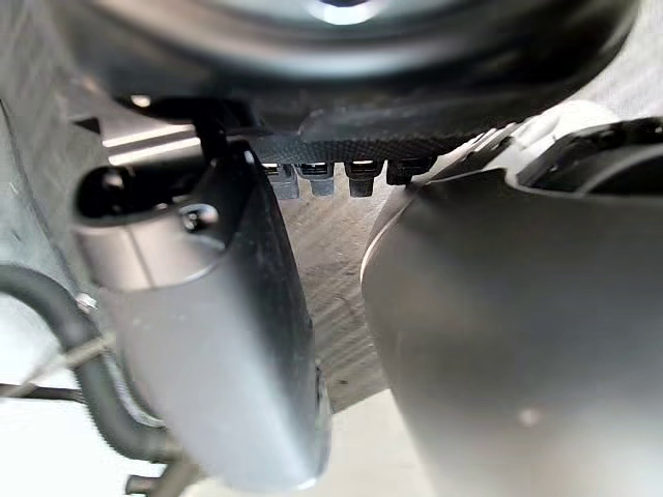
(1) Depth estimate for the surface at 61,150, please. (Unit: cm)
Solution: 77.5
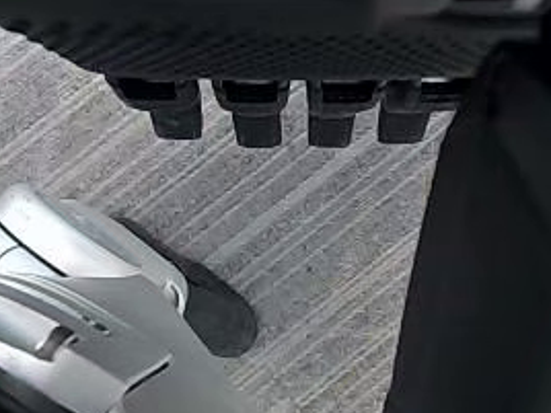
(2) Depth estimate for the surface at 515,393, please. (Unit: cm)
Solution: 5.1
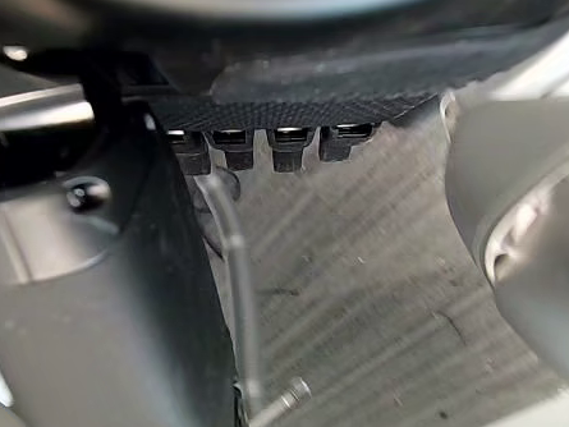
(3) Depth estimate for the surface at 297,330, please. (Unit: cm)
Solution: 84.9
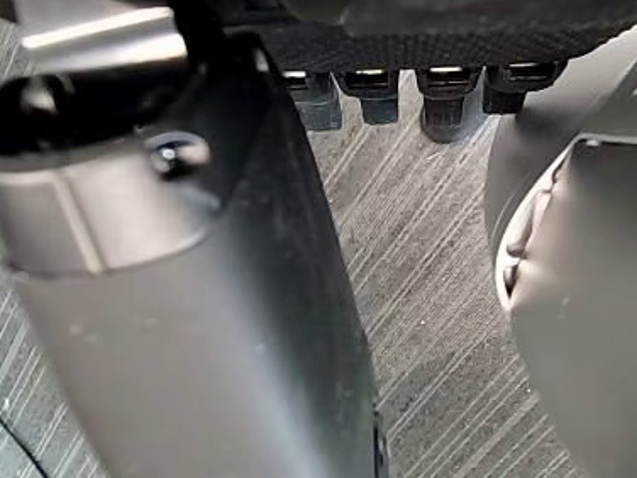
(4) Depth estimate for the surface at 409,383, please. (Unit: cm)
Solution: 70.2
